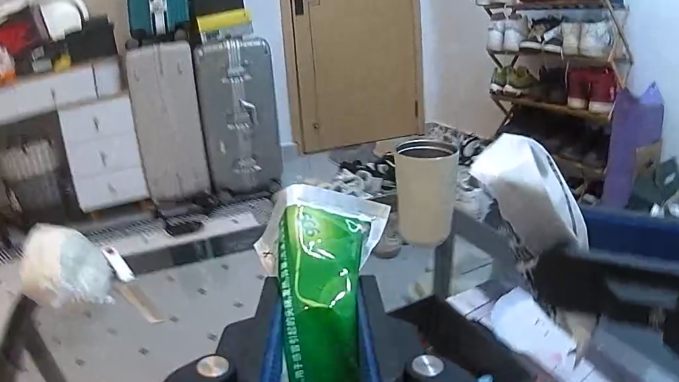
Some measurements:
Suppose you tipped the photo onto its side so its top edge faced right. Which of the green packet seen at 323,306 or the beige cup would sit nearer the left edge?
The green packet
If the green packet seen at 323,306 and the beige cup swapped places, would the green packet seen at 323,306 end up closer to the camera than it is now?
No
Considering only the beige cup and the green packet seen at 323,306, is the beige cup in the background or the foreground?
The background
